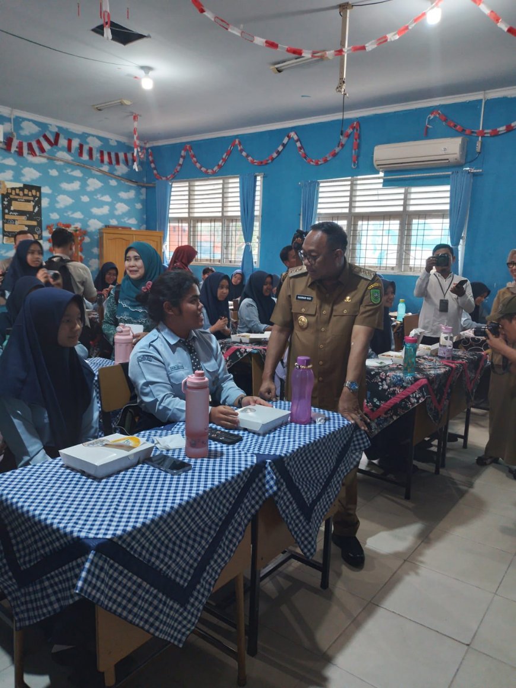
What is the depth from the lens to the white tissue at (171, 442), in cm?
146.4
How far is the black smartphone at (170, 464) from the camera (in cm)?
131.1
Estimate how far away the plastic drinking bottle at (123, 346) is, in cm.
245.7
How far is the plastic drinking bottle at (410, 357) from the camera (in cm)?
290.0
